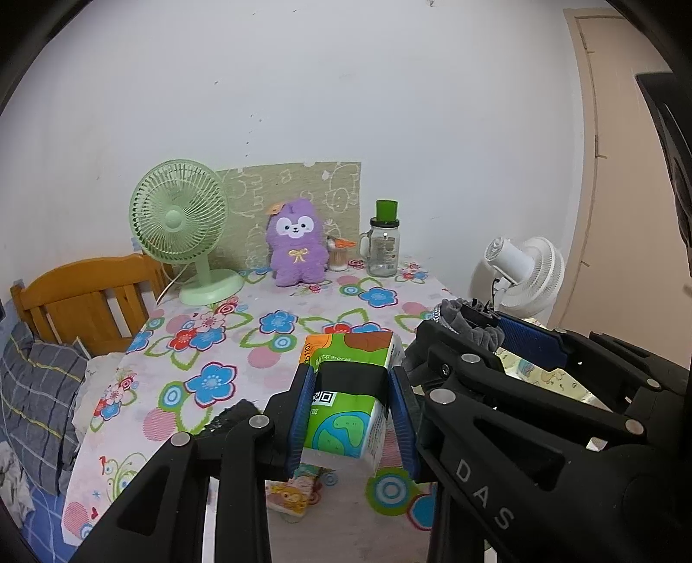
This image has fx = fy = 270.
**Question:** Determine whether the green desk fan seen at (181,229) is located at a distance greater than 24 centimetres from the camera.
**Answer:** yes

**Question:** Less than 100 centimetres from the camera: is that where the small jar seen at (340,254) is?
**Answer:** yes

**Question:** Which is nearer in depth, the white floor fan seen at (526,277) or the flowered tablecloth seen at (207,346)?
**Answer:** the flowered tablecloth

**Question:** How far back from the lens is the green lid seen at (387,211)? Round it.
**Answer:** 60 centimetres

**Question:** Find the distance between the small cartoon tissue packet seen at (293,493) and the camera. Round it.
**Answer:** 19 centimetres

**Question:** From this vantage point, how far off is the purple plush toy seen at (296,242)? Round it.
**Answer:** 60 centimetres

